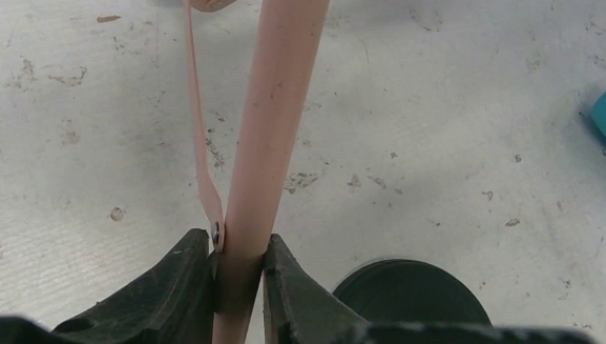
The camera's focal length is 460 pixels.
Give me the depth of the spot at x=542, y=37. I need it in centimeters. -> Somewhere near 35.8 cm.
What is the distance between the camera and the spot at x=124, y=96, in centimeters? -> The spot at x=124, y=96 sits about 23.9 cm away.
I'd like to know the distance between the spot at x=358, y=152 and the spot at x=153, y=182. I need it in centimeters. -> Estimated: 12.3 cm.
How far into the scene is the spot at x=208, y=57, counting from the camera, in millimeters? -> The camera is 261 mm from the spot at x=208, y=57.
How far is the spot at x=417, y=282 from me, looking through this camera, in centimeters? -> Maybe 26.0 cm.
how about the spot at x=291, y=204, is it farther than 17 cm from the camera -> Yes
